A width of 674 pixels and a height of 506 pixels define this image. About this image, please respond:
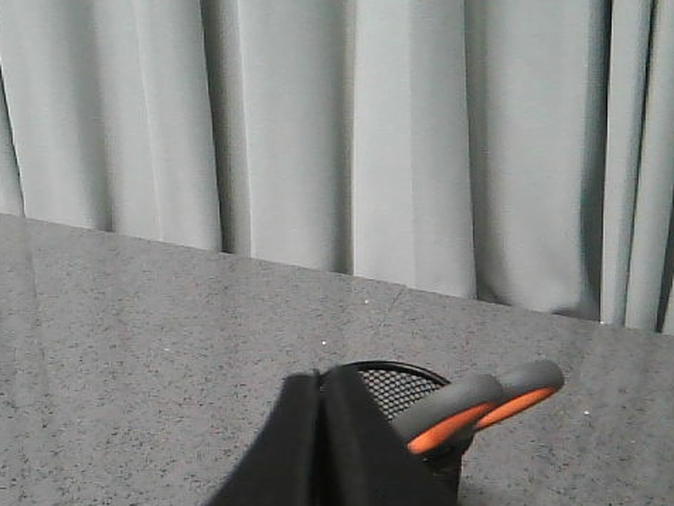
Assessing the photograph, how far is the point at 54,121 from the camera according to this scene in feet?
2.575

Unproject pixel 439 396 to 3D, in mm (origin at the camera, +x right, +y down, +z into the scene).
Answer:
(38, 53, 261)

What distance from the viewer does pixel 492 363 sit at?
0.577 metres

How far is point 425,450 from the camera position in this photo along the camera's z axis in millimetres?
319

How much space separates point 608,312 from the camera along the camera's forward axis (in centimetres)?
66.9

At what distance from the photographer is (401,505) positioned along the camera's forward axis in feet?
0.245

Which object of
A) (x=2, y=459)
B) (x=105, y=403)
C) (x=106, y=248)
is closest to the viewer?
(x=2, y=459)

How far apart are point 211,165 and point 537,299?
1.217ft

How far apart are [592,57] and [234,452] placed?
0.442m

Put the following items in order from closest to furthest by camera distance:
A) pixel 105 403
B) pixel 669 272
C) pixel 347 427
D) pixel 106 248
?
pixel 347 427, pixel 105 403, pixel 669 272, pixel 106 248

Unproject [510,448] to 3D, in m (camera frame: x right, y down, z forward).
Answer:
(0.119, 0.133, 0.483)

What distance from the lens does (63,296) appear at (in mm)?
663

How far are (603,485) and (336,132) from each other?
1.332ft

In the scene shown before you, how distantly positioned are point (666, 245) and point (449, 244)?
195 millimetres

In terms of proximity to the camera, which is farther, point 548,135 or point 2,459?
point 548,135

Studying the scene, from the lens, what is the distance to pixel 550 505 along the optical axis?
1.425 feet

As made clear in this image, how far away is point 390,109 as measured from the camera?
64.7cm

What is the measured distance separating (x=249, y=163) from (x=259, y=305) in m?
0.154

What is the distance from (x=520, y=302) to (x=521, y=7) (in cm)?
29.1

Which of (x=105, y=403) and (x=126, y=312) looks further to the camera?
(x=126, y=312)

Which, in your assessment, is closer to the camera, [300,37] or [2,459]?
[2,459]

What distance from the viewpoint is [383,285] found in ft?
2.311

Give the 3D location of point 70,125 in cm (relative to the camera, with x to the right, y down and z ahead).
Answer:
(-30.3, -14.5, 78.3)
